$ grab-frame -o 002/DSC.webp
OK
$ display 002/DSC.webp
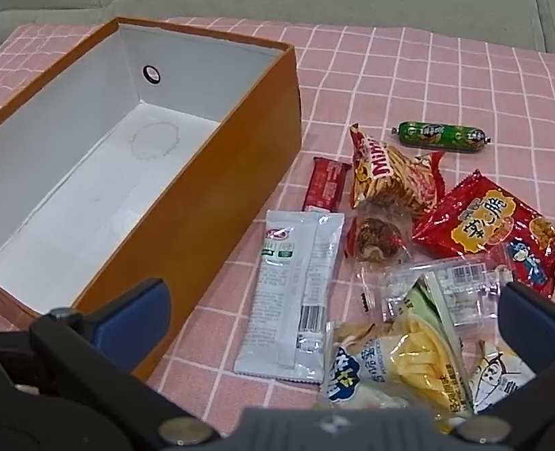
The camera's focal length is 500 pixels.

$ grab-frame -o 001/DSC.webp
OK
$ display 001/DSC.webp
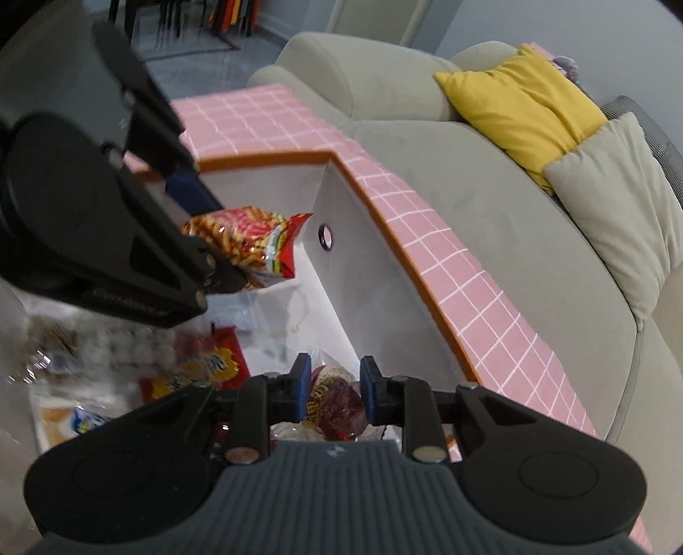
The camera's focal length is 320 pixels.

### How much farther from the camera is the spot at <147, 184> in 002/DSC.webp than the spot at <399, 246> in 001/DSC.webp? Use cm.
28.5 centimetres

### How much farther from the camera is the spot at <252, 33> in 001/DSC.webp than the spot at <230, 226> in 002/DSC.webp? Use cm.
140.8 centimetres

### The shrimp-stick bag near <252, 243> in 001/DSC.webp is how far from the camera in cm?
roughly 14.5 centimetres

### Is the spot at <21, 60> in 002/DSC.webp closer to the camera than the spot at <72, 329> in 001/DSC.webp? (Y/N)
N

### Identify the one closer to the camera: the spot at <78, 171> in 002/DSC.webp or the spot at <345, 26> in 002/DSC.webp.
the spot at <78, 171> in 002/DSC.webp

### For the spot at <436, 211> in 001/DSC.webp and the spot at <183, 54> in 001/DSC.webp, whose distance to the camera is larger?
the spot at <183, 54> in 001/DSC.webp

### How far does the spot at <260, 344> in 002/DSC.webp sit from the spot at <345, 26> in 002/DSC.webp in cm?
roughly 46.1 centimetres

